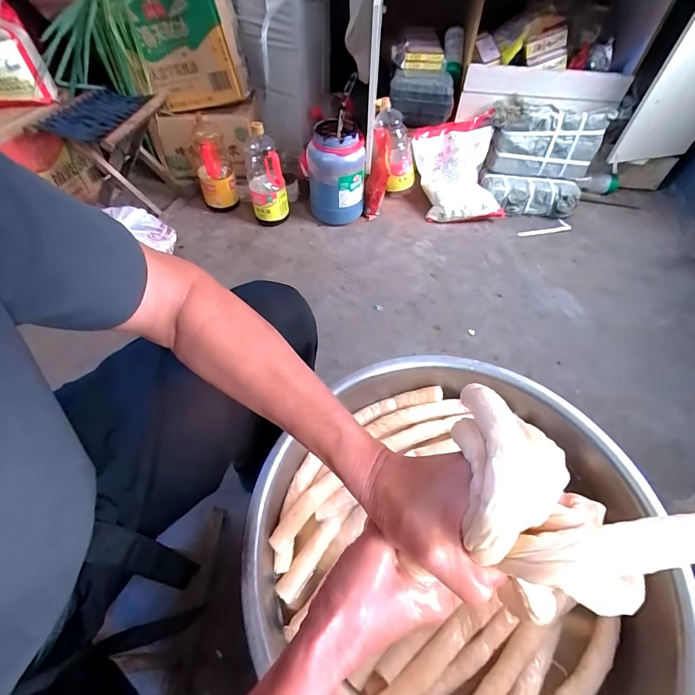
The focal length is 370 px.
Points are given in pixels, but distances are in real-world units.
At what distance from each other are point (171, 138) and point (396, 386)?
1.117 metres

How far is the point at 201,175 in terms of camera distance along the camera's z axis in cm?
110.9

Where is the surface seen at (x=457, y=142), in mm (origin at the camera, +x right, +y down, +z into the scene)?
(331, -617, 1128)

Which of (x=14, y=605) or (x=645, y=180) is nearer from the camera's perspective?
(x=14, y=605)

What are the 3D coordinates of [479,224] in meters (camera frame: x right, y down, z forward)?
(0.421, -0.391, 1.189)

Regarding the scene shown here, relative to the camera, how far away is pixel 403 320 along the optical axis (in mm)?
1001

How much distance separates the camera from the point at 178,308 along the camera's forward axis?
29.3cm

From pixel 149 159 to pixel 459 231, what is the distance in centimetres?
98.6

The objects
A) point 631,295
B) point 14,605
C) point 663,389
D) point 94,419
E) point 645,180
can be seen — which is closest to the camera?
point 14,605

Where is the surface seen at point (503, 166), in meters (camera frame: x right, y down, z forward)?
(0.492, -0.573, 1.182)

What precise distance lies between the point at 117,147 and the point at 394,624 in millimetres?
1146

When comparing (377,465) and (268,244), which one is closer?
(377,465)

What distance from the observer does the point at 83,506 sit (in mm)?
271

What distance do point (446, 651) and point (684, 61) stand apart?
1388 mm

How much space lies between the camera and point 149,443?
38.4cm

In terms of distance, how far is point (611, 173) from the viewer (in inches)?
48.93

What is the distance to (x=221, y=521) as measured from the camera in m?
0.717

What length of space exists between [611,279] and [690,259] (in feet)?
0.889

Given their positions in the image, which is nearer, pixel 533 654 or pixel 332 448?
pixel 332 448

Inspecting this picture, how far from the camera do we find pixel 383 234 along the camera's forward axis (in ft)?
3.832

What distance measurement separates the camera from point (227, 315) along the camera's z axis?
0.299 metres

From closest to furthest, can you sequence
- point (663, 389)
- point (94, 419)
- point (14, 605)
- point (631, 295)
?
point (14, 605), point (94, 419), point (663, 389), point (631, 295)

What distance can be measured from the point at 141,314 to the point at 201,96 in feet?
3.533
